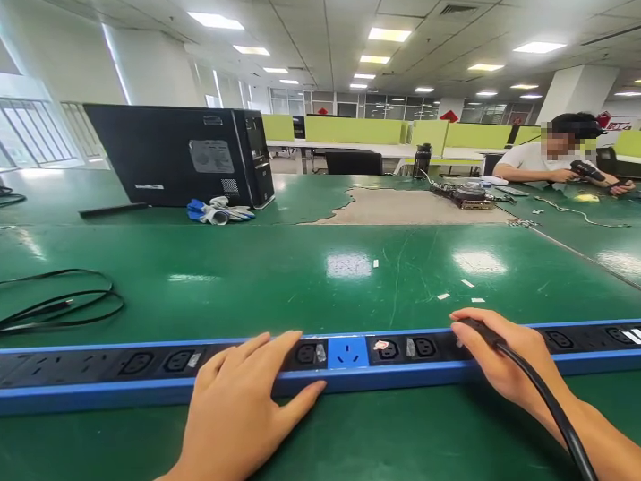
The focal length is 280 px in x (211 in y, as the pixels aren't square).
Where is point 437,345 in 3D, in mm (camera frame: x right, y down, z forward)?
(133, 160, 309)

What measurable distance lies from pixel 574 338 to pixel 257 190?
0.882m

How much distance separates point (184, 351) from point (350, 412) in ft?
0.635

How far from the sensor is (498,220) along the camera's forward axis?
0.813 metres

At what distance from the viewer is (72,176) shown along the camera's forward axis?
17.912ft

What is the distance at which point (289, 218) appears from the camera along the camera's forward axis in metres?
0.886

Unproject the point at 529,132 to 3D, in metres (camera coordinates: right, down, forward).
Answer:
(3.247, -2.248, 3.839)

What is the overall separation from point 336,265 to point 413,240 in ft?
0.789

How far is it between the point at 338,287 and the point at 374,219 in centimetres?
42.3

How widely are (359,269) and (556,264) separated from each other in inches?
17.59

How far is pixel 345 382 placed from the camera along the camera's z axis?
29.5 cm

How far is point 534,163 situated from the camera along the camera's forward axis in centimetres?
144.3

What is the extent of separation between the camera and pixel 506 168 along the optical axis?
1.372 metres

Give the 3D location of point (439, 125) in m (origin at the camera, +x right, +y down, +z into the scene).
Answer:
(1.185, -1.525, 2.607)

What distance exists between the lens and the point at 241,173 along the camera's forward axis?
887mm

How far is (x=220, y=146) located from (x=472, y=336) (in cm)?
87.5

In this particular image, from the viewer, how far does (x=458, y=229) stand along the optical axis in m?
0.754

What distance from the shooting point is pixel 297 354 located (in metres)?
0.314
